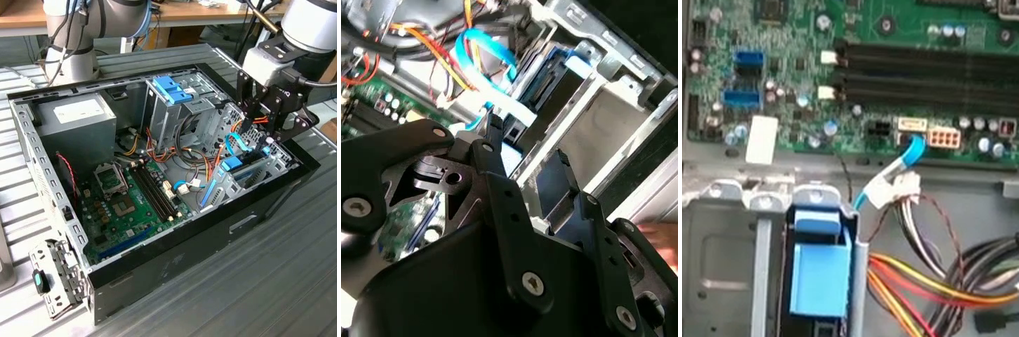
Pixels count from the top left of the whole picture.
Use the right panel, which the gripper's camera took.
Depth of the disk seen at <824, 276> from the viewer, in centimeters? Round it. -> 19
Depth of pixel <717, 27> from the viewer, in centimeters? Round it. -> 32
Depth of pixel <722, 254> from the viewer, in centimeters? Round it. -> 34
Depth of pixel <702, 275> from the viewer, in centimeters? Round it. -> 34
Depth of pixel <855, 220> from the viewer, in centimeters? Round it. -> 20
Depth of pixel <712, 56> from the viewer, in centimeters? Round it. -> 32
